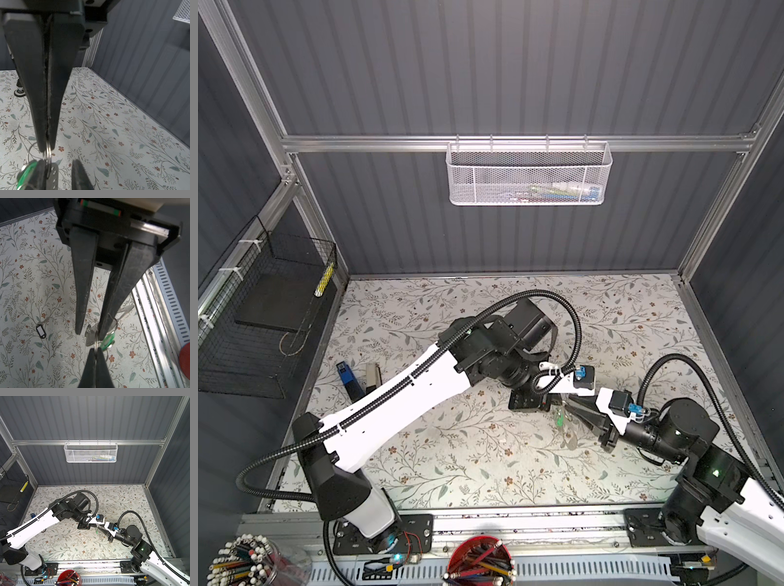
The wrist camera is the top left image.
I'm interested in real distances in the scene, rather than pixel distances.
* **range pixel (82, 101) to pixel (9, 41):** 576 mm
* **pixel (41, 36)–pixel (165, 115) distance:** 718 mm
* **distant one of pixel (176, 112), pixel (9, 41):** pixel (176, 112)
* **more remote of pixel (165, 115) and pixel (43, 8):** pixel (165, 115)
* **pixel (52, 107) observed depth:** 90 mm
